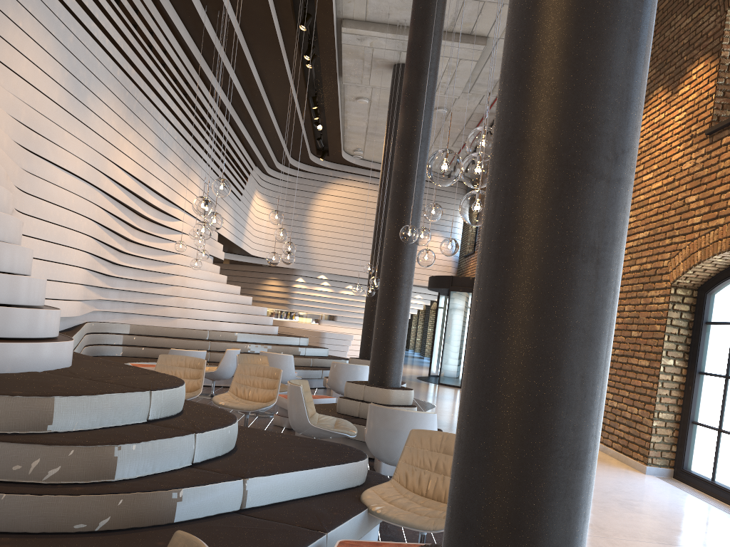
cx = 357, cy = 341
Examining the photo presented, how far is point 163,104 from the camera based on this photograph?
8.76m

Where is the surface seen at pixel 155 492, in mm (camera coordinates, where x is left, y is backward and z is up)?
(901, -2804, -674)

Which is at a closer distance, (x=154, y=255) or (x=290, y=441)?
(x=290, y=441)

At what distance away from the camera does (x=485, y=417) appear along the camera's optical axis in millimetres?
1598

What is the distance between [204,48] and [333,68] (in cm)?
255

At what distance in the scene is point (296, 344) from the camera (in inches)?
502

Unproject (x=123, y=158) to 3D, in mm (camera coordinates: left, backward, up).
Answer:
(2806, -7536, 2196)

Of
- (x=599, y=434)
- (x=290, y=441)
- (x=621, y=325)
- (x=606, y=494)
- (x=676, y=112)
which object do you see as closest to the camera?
(x=599, y=434)

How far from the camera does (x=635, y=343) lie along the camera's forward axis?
315 inches

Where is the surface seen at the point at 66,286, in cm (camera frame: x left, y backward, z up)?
(297, -641, 56)

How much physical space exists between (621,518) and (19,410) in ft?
15.2

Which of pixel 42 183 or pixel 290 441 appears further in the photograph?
pixel 42 183

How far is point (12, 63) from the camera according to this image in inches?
197

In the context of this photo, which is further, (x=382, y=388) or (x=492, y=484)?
(x=382, y=388)

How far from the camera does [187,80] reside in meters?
9.96

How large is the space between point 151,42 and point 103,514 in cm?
741

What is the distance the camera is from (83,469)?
2.74 meters

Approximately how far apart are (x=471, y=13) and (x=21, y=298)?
8226 millimetres

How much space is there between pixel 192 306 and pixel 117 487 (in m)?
8.56

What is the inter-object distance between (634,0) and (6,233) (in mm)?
3602

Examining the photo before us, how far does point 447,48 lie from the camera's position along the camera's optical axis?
10.3 meters

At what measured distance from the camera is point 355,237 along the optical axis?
63.2 feet

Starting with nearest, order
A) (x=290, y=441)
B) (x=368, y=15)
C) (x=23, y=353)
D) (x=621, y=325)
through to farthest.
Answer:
(x=23, y=353) < (x=290, y=441) < (x=621, y=325) < (x=368, y=15)
